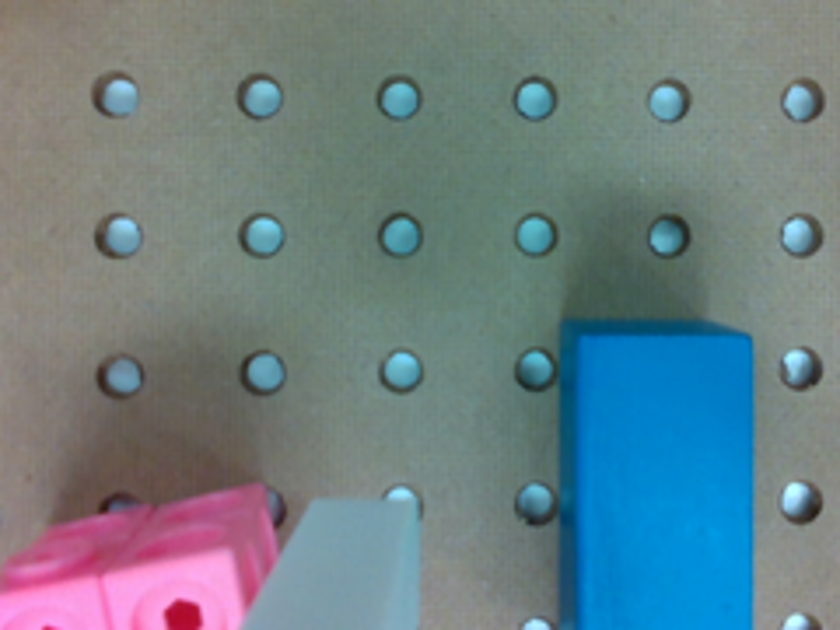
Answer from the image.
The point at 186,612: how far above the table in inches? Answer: 1.3 in.
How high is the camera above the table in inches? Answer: 7.7 in.
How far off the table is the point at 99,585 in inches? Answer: 1.5 in.
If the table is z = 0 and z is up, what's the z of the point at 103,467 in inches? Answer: 0.0 in.
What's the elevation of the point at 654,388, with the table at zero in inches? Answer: 1.2 in.
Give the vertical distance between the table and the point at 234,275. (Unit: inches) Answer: 0.0 in.
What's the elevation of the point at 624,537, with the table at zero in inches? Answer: 1.2 in.
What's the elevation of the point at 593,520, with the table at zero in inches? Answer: 1.1 in.
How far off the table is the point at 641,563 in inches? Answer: 1.1 in.
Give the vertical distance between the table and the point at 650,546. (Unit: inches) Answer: 1.2 in.
